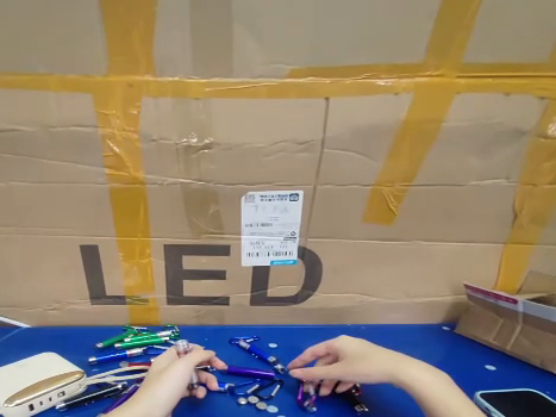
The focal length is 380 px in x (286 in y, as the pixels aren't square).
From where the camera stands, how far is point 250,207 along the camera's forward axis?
1.606ft

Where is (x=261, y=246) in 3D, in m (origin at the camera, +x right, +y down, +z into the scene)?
(-0.023, 0.067, 0.507)

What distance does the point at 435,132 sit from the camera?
507 mm

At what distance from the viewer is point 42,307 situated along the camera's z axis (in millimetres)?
473

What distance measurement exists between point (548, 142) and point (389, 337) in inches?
14.22

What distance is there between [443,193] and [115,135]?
40.4cm

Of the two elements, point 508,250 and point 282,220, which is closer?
point 282,220

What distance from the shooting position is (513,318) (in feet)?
1.61

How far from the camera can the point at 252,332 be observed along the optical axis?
1.667 feet

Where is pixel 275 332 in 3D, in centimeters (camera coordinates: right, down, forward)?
(0.0, 23.3, 51.1)

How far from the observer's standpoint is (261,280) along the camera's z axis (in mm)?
517

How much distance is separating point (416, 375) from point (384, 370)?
24mm

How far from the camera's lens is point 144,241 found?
18.89 inches

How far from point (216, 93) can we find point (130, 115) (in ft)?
0.32

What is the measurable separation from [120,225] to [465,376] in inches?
19.18

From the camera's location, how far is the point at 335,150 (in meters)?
0.49

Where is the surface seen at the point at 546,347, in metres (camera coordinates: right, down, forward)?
(0.317, 0.218, 0.458)

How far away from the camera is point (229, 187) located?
48.0 centimetres

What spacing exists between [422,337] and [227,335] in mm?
285
